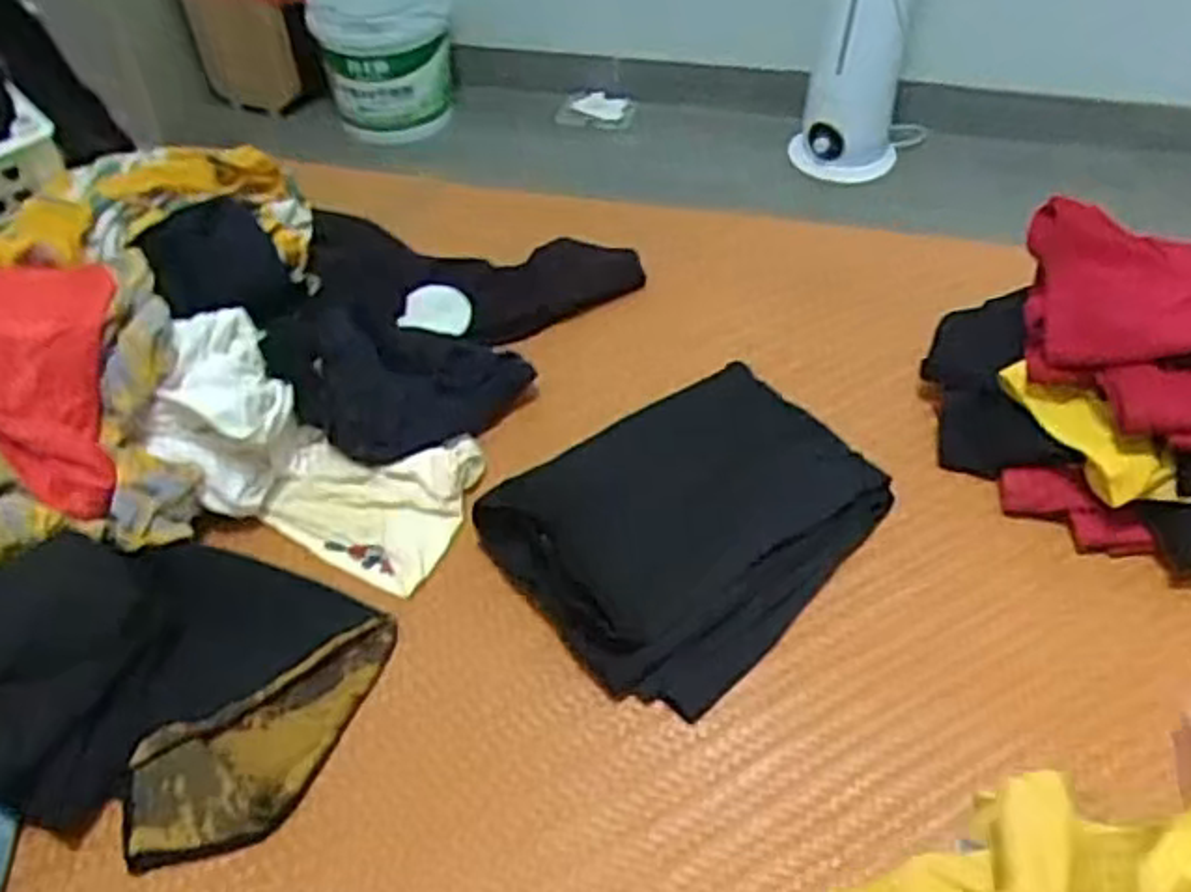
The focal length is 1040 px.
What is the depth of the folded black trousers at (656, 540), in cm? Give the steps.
Endpoints: (574, 659), (825, 424)
Actual size ≈ 22.6 cm
Apparent size = √((825 - 574)² + (659 - 424)²) = 344 px
Distance = focal length × actual size / apparent size = 1040 × 22.6 / 344 = 68.3 cm
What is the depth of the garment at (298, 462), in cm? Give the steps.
Endpoints: (165, 377), (454, 537)
Actual size ≈ 22.6 cm
Apparent size = √((454 - 165)² + (537 - 377)²) = 330 px
Distance = focal length × actual size / apparent size = 1040 × 22.6 / 330 = 71.2 cm
